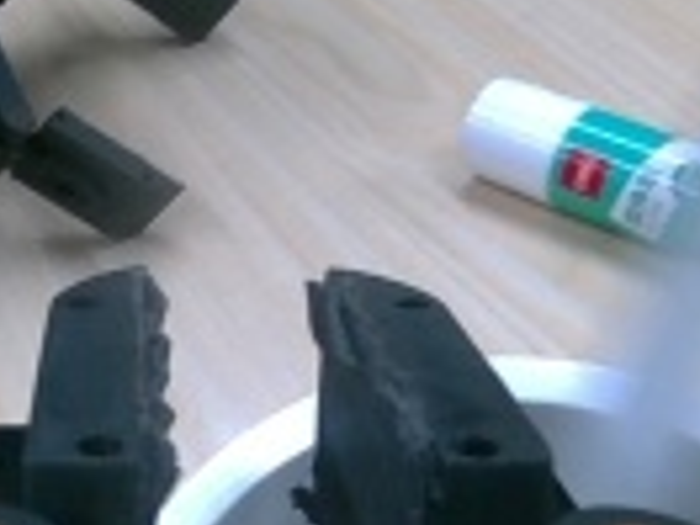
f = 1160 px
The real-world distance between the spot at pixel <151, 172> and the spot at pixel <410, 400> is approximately 0.220 meters.
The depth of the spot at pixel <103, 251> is 0.308 meters.
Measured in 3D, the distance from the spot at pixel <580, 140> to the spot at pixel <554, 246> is 0.027 meters.
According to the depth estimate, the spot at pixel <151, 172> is 0.293 meters from the camera.
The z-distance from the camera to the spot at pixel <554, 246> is 0.295 meters.
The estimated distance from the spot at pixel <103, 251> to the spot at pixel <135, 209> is 0.021 meters.
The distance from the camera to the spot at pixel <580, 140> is 0.285 meters.
